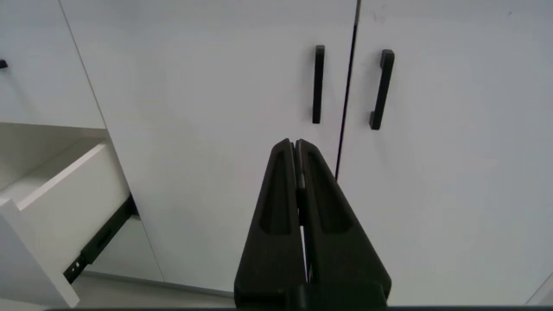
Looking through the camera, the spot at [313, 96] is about 17 in away.
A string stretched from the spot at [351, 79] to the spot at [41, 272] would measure 20 in.
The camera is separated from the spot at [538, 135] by 16 in.
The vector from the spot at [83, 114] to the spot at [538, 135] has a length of 28 in.
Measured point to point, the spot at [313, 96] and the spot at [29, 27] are 17 in apart.
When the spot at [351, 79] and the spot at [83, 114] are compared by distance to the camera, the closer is the spot at [351, 79].
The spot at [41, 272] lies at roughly 16 in from the camera.
